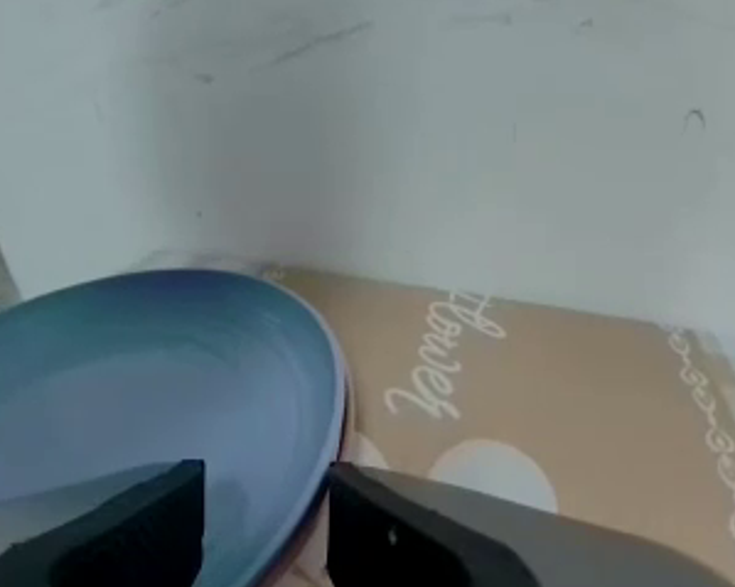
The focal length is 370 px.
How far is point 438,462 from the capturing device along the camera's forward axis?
0.168 meters

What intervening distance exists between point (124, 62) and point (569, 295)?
43.5 centimetres

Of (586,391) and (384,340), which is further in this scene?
(384,340)

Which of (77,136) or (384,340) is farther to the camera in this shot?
(77,136)

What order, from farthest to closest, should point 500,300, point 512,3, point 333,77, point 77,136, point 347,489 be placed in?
point 77,136 > point 500,300 > point 333,77 > point 512,3 > point 347,489

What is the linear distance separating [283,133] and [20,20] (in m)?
0.409

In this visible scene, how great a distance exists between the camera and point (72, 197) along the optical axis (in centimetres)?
38.6

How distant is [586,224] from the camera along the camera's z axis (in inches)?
9.60

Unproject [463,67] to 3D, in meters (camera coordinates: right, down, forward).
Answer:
(0.066, -0.139, 0.219)

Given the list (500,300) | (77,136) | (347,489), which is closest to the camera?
(347,489)

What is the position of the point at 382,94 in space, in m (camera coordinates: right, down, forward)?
(0.015, -0.134, 0.240)

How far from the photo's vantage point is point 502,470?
6.49 inches

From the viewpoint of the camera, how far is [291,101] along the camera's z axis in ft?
0.847

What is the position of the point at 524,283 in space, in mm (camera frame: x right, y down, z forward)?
(115, -7, 276)

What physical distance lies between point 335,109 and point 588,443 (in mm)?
255

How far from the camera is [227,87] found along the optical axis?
0.264 meters

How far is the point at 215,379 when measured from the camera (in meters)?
0.152

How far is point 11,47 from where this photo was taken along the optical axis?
286 mm

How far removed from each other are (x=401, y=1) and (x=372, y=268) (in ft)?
0.640

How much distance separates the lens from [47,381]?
0.154 m

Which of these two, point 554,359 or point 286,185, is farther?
point 286,185

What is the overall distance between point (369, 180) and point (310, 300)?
0.330 feet

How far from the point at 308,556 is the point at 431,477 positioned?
0.062m
